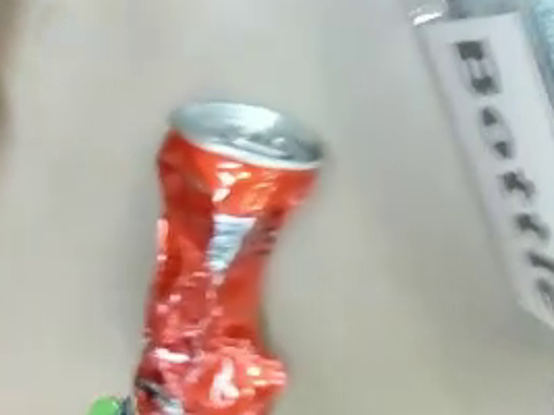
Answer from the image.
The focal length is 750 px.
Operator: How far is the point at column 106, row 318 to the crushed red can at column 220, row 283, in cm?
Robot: The point at column 106, row 318 and the crushed red can at column 220, row 283 are 8.1 centimeters apart.
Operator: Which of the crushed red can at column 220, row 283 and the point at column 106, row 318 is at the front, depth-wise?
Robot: Of the crushed red can at column 220, row 283 and the point at column 106, row 318, the shallower in depth is the crushed red can at column 220, row 283.
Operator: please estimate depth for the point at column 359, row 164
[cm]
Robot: Judging by eye, the point at column 359, row 164 is 26.8 centimeters from the camera.
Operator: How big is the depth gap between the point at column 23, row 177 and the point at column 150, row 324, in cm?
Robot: The extra depth of the point at column 23, row 177 over the point at column 150, row 324 is 3.8 centimeters.
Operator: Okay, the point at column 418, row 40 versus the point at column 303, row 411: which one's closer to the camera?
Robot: Of the point at column 418, row 40 and the point at column 303, row 411, the one in front from the camera's view is the point at column 418, row 40.
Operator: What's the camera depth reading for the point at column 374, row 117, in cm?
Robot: The point at column 374, row 117 is at a depth of 26.3 centimeters.
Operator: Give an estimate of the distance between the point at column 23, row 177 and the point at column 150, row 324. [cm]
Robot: Measured in 3D, the distance from the point at column 23, row 177 to the point at column 150, row 324 is 8.6 centimeters.
